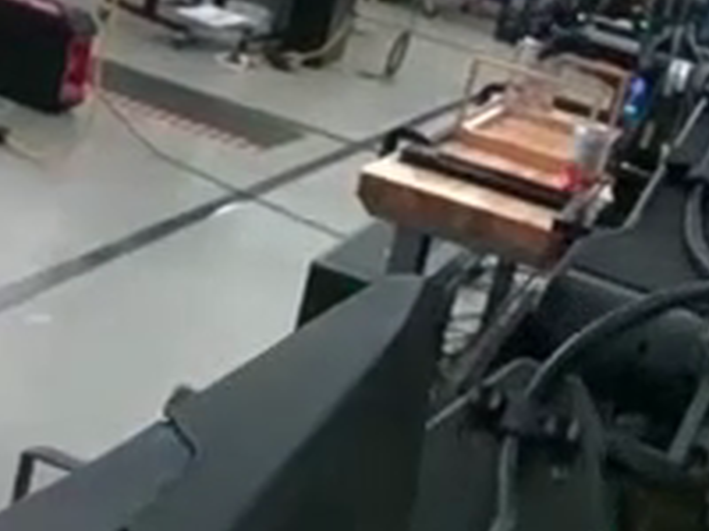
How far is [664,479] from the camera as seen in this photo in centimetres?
37.4

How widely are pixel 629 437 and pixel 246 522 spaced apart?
0.322 meters

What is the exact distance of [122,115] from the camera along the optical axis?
467.4 centimetres

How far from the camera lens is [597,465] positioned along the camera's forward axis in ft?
1.115

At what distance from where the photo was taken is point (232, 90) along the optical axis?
5247 mm

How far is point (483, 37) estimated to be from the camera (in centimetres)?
557.0

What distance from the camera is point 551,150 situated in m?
2.094

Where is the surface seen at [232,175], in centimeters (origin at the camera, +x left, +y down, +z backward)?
(41.5, -33.0, -424.7)

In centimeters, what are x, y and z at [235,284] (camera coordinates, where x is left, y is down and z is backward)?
(32.0, 4.7, -343.9)

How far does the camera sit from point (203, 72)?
536.1cm

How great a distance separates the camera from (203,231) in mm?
3766

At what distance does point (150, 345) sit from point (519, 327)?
265.3cm

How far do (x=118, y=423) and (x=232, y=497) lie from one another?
2.635 meters

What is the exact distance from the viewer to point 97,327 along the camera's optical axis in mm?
3035

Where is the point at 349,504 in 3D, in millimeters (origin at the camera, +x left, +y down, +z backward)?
(0, 17, -85)

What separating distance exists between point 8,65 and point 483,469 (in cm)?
446.3
